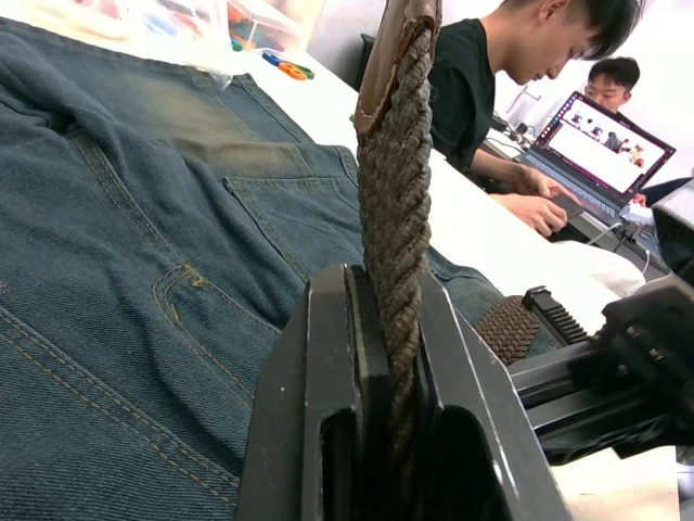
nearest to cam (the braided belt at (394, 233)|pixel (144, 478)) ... the braided belt at (394, 233)
